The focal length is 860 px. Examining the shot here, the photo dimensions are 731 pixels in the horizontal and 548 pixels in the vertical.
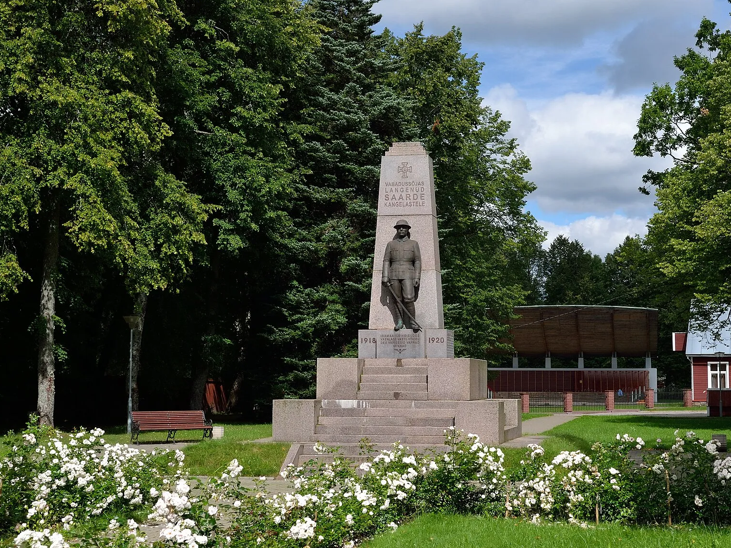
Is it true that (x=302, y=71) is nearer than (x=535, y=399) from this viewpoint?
Yes

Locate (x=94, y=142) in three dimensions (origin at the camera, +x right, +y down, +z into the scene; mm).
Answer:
(-6180, -3013, 19853)

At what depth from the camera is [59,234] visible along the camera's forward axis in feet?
73.2

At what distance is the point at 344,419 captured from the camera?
16122mm

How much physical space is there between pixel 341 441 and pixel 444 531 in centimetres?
751

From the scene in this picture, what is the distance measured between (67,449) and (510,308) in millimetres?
23994

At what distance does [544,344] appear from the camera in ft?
163

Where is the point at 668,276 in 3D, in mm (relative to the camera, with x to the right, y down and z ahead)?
(9294, 74, 25794)

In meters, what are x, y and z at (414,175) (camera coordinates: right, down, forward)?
(1.14, -2.29, 19.87)

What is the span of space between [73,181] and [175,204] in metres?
4.07

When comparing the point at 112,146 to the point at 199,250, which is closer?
the point at 112,146

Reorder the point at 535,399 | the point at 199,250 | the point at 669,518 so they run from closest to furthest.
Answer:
1. the point at 669,518
2. the point at 199,250
3. the point at 535,399

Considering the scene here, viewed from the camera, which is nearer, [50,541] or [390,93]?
[50,541]

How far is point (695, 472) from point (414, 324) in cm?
1040

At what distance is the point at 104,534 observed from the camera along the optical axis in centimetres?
847

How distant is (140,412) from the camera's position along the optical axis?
19413 millimetres

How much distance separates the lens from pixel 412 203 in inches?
778

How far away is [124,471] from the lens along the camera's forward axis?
9.86 m

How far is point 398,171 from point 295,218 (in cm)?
941

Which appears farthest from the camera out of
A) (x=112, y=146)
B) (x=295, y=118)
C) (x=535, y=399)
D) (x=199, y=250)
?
(x=535, y=399)

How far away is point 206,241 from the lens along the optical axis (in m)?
25.3

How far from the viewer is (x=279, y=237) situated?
26.6m

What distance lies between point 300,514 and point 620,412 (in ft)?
121
